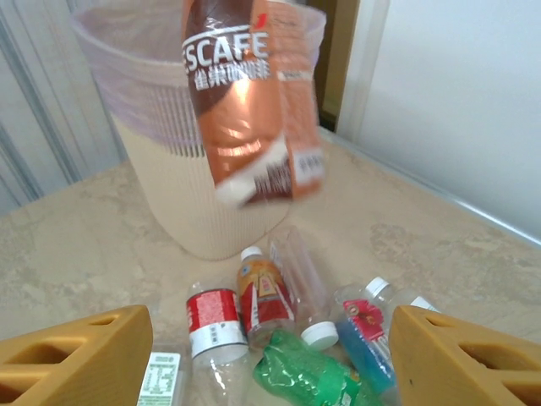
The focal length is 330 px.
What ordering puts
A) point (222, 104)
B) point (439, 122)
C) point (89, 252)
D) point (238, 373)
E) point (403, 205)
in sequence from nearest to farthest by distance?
point (222, 104) → point (238, 373) → point (89, 252) → point (403, 205) → point (439, 122)

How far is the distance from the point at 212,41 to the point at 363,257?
435 millimetres

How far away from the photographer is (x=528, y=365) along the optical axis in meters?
0.063

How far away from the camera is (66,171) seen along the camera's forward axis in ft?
2.198

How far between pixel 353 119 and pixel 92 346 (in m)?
0.797

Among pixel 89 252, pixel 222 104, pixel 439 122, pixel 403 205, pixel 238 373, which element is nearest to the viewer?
pixel 222 104

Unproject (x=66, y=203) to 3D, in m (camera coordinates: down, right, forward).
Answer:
(0.004, -0.356, 0.583)

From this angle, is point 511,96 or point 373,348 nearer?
point 373,348

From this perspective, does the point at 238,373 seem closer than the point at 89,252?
Yes

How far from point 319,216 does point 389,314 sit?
8.47 inches

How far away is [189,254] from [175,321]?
0.109 m

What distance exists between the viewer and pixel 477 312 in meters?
0.443

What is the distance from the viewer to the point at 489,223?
1.848 ft

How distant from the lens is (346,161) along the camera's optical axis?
68.5 cm

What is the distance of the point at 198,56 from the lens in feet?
0.454

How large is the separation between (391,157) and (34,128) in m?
0.723

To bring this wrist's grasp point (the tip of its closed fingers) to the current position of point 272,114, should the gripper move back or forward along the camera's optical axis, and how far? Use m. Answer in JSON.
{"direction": "forward", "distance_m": 0.046}

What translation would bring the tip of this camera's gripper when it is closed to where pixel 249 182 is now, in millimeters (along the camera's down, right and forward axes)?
(-42, -9, 51)

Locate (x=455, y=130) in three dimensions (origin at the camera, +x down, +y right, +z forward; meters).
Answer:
(-0.134, 0.356, 0.630)

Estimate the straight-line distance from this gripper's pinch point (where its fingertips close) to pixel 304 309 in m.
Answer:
0.316

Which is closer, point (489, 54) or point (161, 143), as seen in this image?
point (161, 143)

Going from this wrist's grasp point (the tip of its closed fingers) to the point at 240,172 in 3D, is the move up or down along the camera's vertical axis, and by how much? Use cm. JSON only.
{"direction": "up", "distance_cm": 4.6}

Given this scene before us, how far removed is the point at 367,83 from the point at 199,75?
0.664m

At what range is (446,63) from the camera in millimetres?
588

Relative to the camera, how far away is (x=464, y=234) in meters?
0.544

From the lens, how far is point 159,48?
0.475 m

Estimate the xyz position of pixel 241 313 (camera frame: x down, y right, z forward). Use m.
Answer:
(0.131, -0.032, 0.389)
